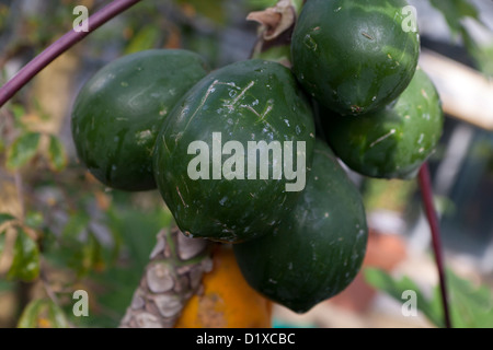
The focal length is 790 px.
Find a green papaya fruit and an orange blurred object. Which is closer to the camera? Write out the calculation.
Green papaya fruit: at (234, 151), depth ≈ 56.6 cm
Orange blurred object: at (226, 299), depth ≈ 71.3 cm
Comparison: 56.6 < 71.3
Answer: green papaya fruit
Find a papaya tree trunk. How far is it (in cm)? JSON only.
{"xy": [169, 280], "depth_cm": 68.1}
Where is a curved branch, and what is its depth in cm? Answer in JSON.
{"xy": [434, 235], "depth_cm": 73.3}
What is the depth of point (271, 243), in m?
0.645
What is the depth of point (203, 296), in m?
0.708
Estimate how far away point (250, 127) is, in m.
0.576
